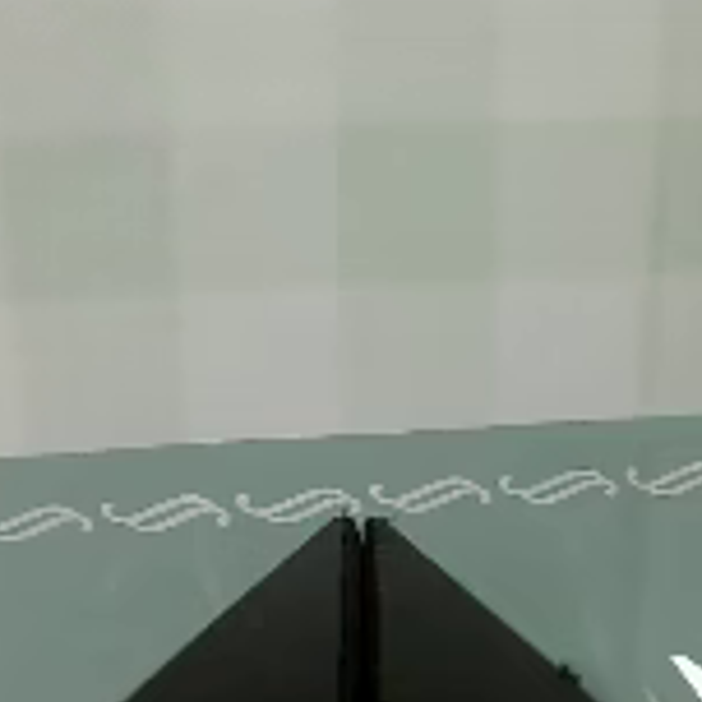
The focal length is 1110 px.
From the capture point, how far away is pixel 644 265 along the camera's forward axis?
29.0cm

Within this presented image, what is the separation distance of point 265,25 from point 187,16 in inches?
0.72

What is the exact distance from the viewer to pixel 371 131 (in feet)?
0.897

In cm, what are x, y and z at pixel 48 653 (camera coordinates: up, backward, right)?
(-8.3, -30.3, -8.3)

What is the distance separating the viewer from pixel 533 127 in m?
0.277

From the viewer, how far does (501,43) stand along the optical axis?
27.1 centimetres

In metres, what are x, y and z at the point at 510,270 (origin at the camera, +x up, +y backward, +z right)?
(0.021, -0.287, 0.041)

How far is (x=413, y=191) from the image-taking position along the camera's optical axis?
0.279m

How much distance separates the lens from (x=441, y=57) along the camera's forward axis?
27.0 centimetres

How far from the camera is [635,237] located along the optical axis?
288mm

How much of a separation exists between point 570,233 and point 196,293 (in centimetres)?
9.7

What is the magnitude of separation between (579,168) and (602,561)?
0.111 meters

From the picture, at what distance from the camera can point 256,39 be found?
0.869 feet

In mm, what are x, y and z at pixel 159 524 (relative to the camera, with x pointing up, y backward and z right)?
(-46, -296, -51)

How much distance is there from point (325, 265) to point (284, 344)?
0.023m

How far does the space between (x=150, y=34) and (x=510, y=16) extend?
86 millimetres

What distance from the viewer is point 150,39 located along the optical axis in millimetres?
263

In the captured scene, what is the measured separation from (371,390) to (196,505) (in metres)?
0.056
